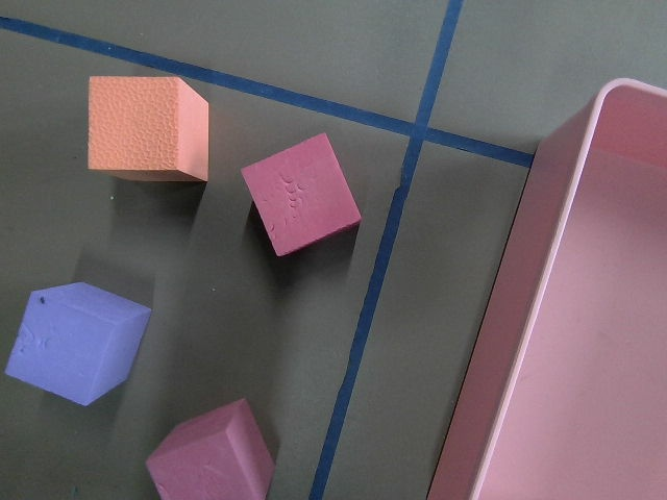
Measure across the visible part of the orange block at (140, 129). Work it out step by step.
Actual size ≈ 8.0 cm
Edges: (89, 129), (207, 129)
Apparent size = 207 - 89 = 118 px
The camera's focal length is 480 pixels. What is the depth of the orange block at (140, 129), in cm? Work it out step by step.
Depth = focal length · actual size / apparent size = 480 · 8.0 / 118 = 32.5 cm
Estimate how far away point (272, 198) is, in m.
0.31
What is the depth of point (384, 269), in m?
0.37
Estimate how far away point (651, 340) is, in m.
0.36
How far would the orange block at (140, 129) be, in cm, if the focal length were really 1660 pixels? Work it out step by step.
Depth = focal length · actual size / apparent size = 1660 · 8.0 / 118 = 112.5 cm
